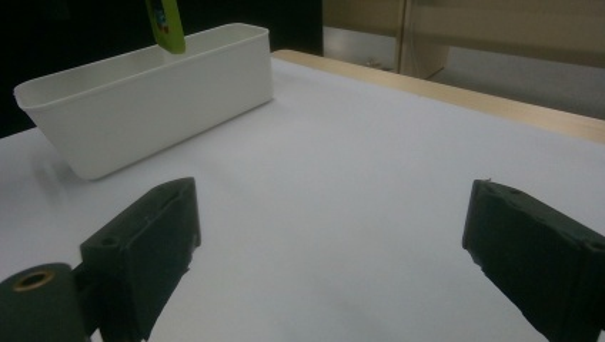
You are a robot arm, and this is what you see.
Suppose you stand behind the camera facing the same way. Which shoulder, right or left, is the long white bin near (114, 109) farther from? right
Within the frame, could more equal-width items be lined up side by side to the left of the long white bin near (114, 109) than to its right? no
